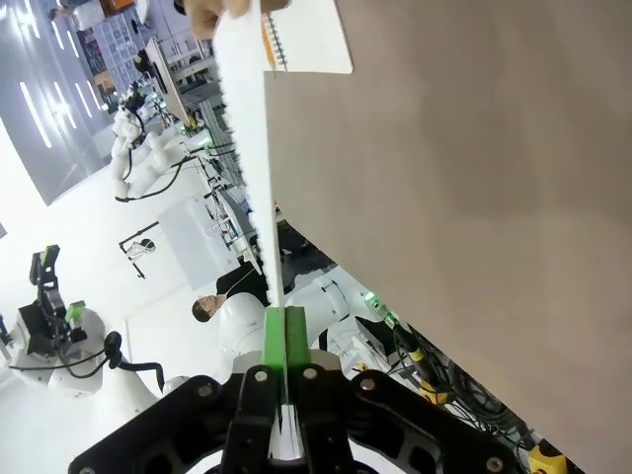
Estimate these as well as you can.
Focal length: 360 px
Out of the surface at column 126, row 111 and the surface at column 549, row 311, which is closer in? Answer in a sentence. When the surface at column 126, row 111 and the surface at column 549, row 311 are compared by distance to the camera, the closer is the surface at column 549, row 311.
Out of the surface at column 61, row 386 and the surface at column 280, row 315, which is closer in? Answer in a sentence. When the surface at column 61, row 386 and the surface at column 280, row 315 are compared by distance to the camera, the closer is the surface at column 280, row 315.
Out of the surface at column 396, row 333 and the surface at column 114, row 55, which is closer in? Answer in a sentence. When the surface at column 396, row 333 and the surface at column 114, row 55 are compared by distance to the camera, the closer is the surface at column 396, row 333.
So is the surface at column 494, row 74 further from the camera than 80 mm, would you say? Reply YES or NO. YES
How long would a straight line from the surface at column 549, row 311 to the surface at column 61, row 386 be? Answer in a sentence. The surface at column 61, row 386 lies at a distance from the surface at column 549, row 311 of about 692 mm.
